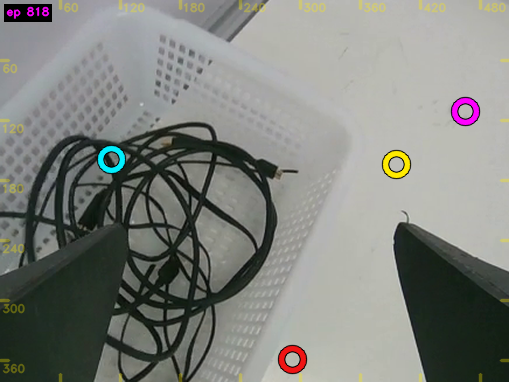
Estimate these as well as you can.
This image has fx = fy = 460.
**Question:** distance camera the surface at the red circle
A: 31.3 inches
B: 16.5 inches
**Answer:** B

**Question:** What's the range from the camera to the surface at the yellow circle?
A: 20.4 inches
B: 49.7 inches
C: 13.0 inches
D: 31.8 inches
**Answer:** A

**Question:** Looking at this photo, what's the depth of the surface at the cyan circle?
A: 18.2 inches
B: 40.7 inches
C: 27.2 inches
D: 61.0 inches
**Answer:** A

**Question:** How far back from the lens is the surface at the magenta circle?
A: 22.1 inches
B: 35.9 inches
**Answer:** A

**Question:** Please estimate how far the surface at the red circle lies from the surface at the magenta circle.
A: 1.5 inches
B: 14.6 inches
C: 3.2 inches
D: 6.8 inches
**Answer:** B

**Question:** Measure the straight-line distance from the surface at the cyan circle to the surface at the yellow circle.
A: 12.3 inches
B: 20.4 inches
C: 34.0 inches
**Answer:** A

